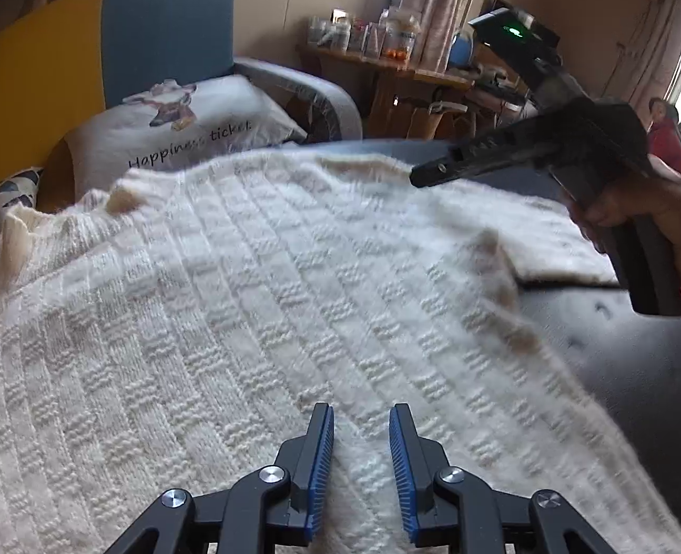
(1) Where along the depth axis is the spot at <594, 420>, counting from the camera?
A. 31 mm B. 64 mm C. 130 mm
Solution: C
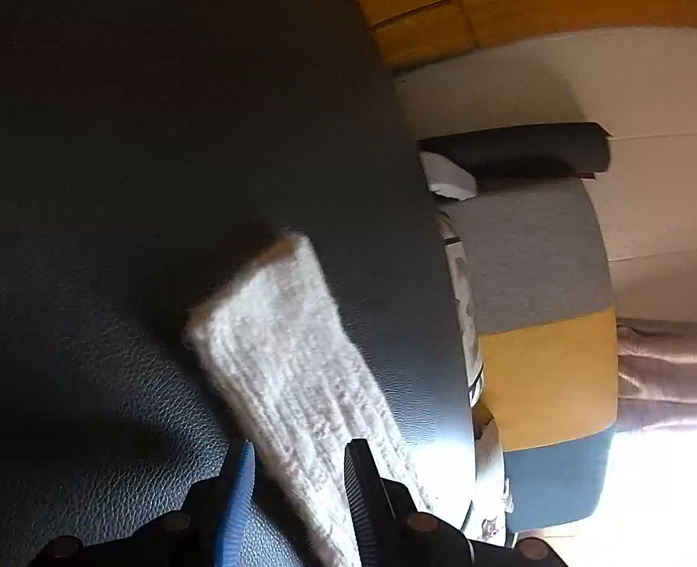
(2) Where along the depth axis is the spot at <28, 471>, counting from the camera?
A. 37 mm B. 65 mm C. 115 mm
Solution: B
